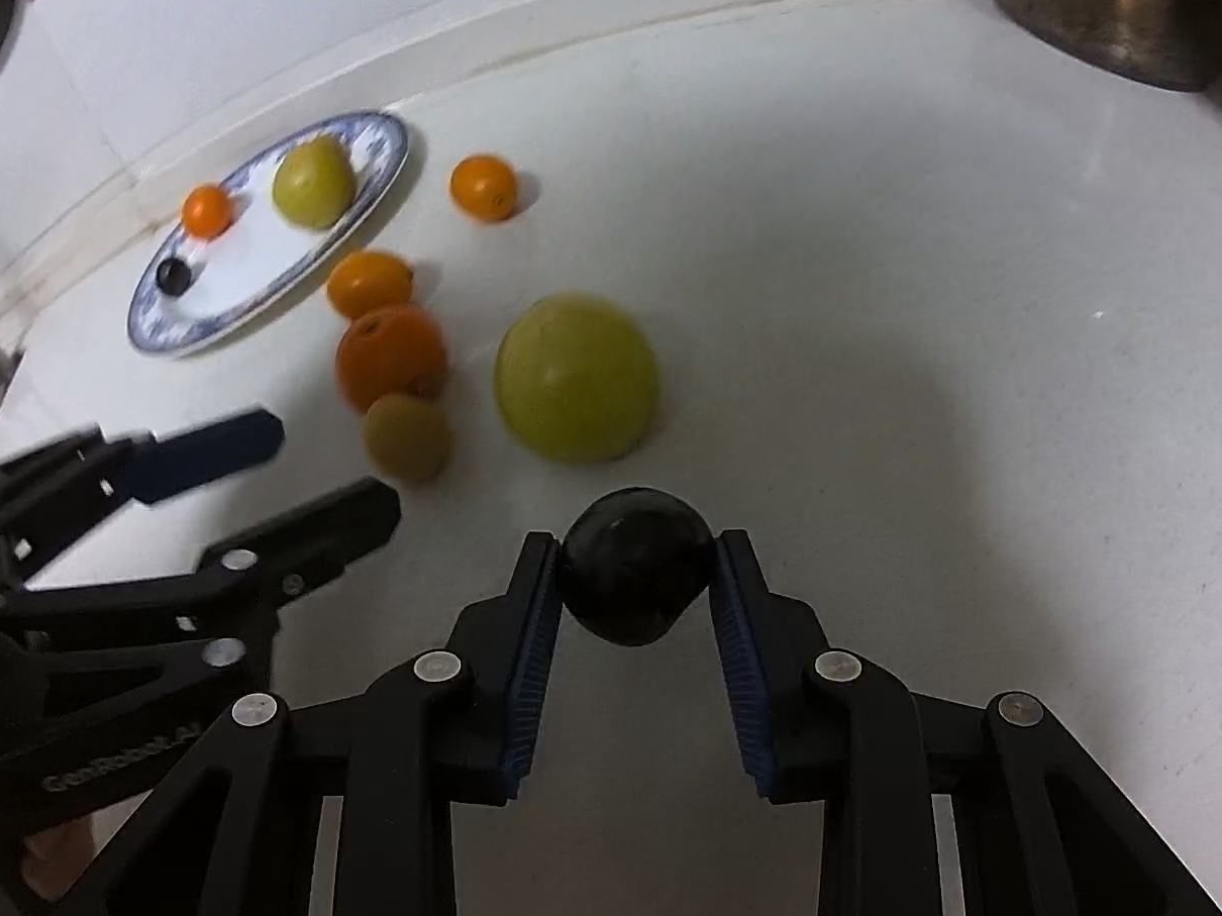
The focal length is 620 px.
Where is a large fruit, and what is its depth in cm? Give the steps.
Location: (578, 373)
Edges: (576, 293), (576, 462)
Apparent size = 462 - 293 = 169 px
Physical size ≈ 4.6 cm
Distance from the camera = focal length * physical size / apparent size = 620 * 4.6 / 169 = 16.9 cm
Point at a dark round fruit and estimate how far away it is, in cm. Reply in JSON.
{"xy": [634, 564], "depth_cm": 10.7}
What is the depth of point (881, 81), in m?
0.299
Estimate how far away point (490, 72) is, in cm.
40.0
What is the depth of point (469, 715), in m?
0.072
